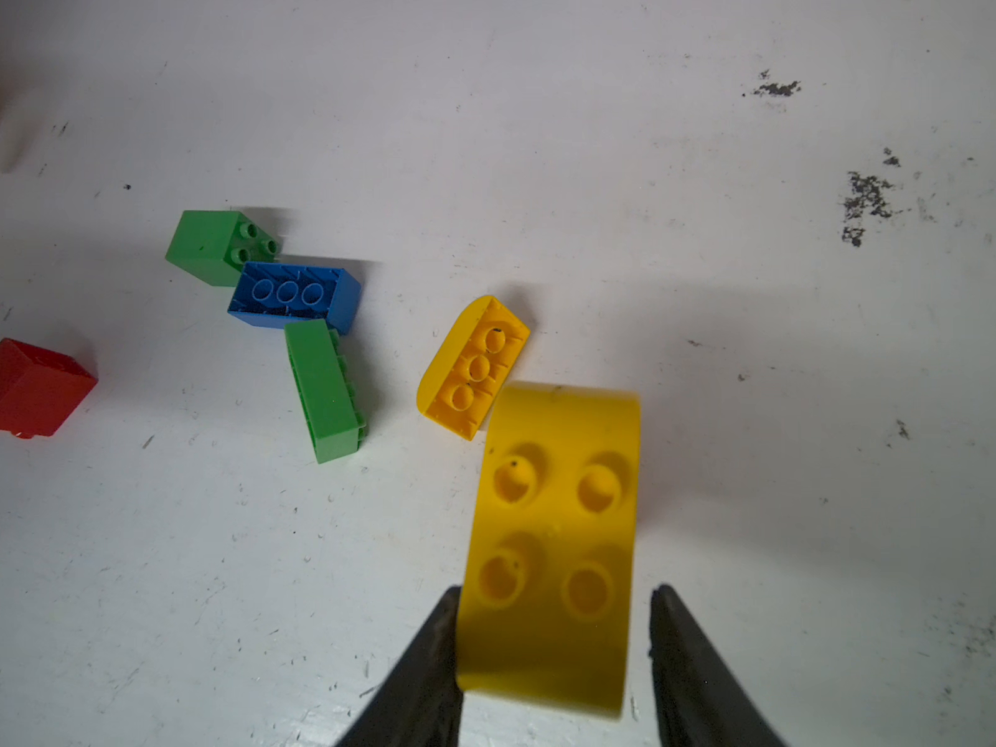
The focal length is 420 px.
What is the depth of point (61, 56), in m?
0.361
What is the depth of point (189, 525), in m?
0.228
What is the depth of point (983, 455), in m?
0.198
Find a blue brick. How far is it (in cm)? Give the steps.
Location: (282, 294)
Opposite edges: (234, 291), (358, 303)
Size in the image = sqrt((358 - 234)**2 + (303 - 291)**2) = 125 px
Actual size ~ 7.1 cm
Depth = focal length * actual size / size in the image = 420 * 7.1 / 125 = 23.9 cm
